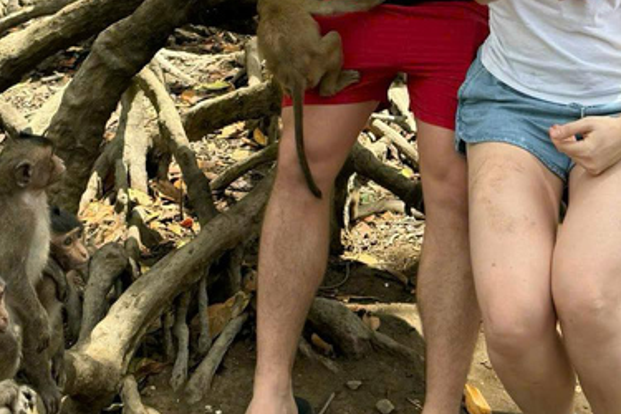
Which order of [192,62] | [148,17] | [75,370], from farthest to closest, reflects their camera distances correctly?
[192,62], [148,17], [75,370]

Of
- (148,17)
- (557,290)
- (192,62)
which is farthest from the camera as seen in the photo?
(192,62)

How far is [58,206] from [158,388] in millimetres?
807

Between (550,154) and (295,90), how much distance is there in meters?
0.85

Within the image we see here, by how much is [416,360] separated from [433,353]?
2.32ft

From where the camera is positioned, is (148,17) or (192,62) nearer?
(148,17)

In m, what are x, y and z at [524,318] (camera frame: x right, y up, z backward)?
(0.50, -0.26, -2.47)

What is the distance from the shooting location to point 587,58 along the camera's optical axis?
2.63 meters

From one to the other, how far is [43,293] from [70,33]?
1.21m

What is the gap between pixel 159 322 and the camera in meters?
3.69

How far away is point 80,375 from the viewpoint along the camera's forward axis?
2.97 metres

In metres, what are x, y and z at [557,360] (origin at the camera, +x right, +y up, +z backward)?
(0.61, -0.38, -2.62)

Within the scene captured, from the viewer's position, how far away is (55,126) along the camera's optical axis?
3888 mm

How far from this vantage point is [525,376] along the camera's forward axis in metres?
2.64

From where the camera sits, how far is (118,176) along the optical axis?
460 cm

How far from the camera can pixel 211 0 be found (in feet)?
12.7

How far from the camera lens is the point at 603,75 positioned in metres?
2.63

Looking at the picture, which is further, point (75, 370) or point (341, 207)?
point (341, 207)

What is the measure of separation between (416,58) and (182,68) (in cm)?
344

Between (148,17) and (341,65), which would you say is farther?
(148,17)

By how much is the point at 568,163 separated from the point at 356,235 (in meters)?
1.92

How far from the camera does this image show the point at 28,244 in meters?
3.24

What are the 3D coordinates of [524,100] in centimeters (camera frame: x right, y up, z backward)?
(54, 27, -265)
